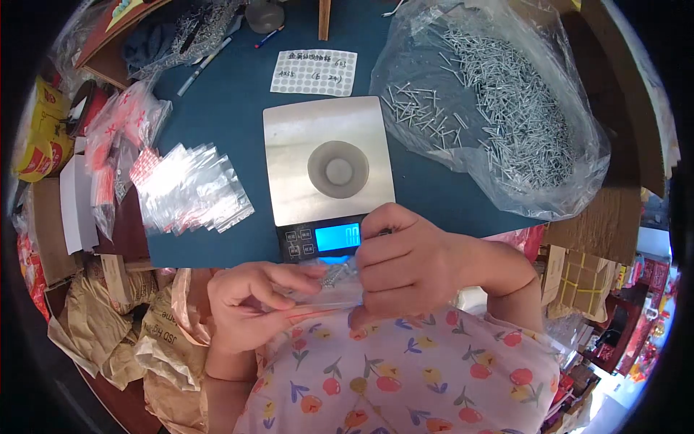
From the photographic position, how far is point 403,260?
0.443 ft

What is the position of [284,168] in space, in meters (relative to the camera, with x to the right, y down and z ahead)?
(-0.079, -0.060, 0.269)

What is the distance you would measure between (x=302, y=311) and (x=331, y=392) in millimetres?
116

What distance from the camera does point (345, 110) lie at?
0.271 m

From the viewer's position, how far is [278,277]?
16.1 centimetres

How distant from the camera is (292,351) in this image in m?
0.229

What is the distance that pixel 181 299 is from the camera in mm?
345

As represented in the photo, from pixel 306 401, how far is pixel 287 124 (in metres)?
0.326

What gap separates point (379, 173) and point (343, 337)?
213 millimetres

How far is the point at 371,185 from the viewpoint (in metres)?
0.282

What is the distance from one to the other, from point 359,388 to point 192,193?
34.8 centimetres

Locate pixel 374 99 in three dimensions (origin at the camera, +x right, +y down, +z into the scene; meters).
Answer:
(0.037, -0.159, 0.274)

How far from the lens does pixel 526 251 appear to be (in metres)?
0.515

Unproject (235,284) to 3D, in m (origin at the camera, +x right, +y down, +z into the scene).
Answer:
(-0.081, 0.050, 0.143)

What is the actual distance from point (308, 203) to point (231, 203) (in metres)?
0.123

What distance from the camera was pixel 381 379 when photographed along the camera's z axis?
190 millimetres

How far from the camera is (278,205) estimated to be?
0.273 meters
